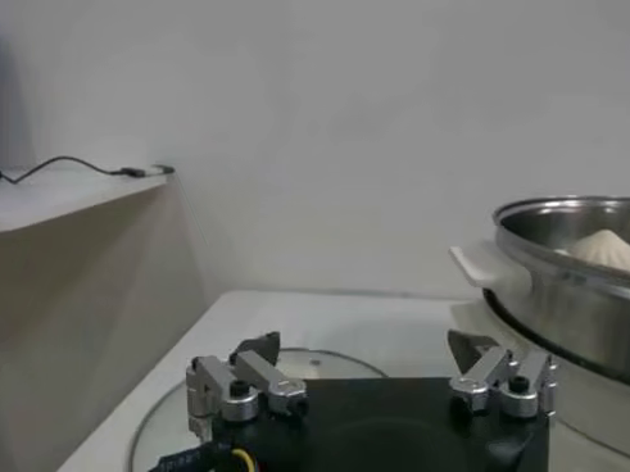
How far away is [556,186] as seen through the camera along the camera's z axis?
63.3 cm

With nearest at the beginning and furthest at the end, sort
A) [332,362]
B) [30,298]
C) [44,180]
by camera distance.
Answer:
[332,362] < [44,180] < [30,298]

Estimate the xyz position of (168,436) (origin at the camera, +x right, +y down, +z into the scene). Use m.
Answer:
(-0.148, 0.204, 0.434)

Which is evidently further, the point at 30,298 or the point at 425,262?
the point at 30,298

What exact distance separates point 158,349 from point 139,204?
29.2 cm

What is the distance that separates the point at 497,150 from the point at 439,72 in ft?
0.49

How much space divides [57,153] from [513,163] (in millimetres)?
782

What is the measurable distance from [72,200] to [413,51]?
1.664 ft

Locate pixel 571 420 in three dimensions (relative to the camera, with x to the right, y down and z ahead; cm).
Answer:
(18.2, 13.0, 28.3)

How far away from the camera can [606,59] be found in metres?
0.57

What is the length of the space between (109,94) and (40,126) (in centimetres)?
15.0

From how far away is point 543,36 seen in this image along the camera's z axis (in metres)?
0.58

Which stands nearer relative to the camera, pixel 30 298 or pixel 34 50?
pixel 34 50

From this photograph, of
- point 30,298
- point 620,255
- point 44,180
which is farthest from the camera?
point 30,298

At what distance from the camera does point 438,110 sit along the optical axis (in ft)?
2.09

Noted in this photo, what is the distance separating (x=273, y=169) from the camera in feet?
2.34

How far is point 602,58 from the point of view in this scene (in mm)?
574

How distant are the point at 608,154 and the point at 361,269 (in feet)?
1.40

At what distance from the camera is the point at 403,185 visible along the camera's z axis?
0.68m

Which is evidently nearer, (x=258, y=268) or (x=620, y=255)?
(x=620, y=255)

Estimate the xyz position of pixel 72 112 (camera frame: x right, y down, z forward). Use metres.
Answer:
(-0.417, -0.213, 0.753)

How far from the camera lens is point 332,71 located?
653 mm

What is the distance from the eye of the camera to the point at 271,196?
2.385ft
